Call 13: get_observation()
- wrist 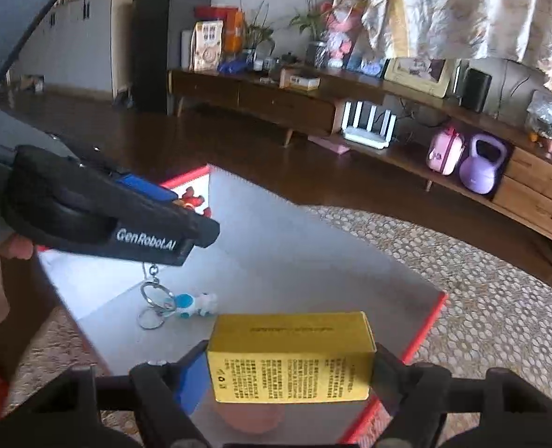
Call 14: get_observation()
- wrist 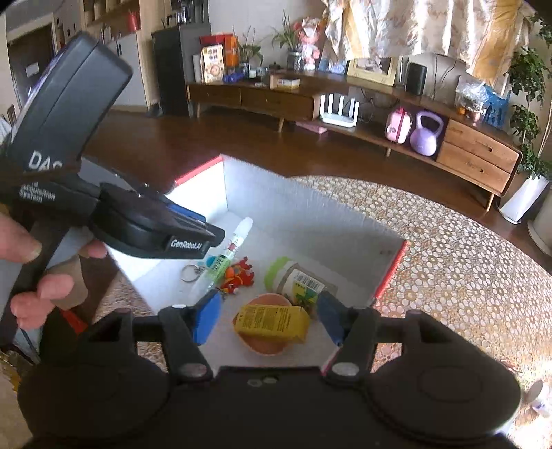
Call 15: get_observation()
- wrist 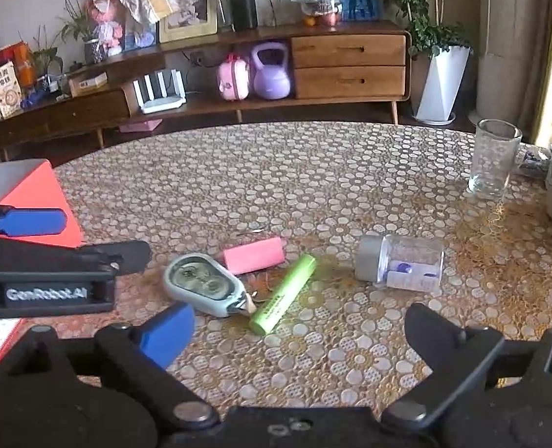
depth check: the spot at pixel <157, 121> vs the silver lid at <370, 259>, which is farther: the spot at pixel <157, 121>
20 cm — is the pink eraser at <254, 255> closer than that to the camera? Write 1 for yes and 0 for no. 0
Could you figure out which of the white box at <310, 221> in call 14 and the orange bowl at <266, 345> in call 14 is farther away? That's the white box.
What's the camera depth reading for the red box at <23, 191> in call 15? Close to 29.8 cm.
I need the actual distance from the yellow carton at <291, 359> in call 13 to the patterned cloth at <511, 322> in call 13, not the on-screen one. Best guess: 40.1 cm.
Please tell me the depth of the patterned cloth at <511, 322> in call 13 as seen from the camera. Roughly 36.5 cm.
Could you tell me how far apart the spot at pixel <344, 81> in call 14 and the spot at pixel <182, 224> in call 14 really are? Close to 163.9 cm.
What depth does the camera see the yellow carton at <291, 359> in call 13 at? The yellow carton at <291, 359> in call 13 sits about 11.1 cm away.
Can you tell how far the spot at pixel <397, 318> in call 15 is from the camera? About 26.1 cm.
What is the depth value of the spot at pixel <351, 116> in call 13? It's roughly 173.0 cm from the lens.
